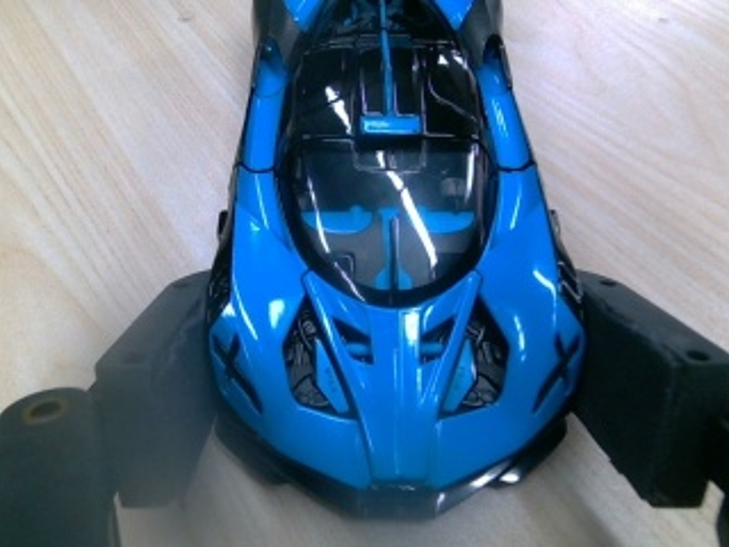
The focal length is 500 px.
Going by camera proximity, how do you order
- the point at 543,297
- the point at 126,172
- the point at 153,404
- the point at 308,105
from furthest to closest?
1. the point at 126,172
2. the point at 308,105
3. the point at 543,297
4. the point at 153,404

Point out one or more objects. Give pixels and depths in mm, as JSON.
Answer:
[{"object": "car", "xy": [390, 297], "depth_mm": 87}]

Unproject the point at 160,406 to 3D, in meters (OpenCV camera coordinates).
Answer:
(-0.026, 0.017, 0.061)

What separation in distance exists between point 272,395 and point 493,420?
0.036 m

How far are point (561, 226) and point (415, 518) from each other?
7.9 centimetres

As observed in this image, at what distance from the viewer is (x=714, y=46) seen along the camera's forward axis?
0.161 metres

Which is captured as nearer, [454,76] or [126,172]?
[454,76]

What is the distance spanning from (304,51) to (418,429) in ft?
0.249

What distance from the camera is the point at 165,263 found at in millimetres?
117

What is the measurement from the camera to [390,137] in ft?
0.312

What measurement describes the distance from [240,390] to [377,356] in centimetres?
2.3

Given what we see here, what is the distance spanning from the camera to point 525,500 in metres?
0.092

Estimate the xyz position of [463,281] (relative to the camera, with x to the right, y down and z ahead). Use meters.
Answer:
(0.018, 0.001, 0.090)

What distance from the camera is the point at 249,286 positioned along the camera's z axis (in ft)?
0.268

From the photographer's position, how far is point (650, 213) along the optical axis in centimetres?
12.7

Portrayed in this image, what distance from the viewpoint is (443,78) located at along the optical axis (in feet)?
0.340

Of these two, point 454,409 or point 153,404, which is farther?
point 454,409

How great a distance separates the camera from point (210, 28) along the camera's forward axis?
0.164 meters
